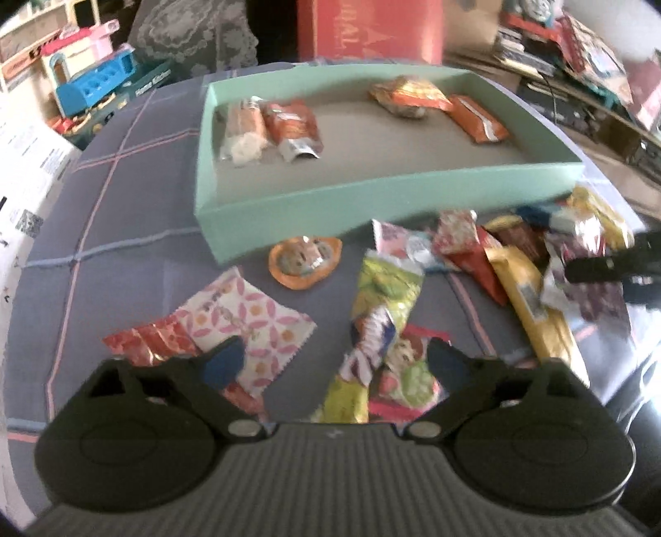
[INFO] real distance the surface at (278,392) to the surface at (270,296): 7 centimetres
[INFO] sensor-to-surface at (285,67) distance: 46 centimetres
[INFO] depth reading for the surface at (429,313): 20 centimetres
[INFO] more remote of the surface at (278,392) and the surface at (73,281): the surface at (73,281)
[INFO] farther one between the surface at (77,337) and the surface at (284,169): the surface at (284,169)
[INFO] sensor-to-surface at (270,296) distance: 20 centimetres
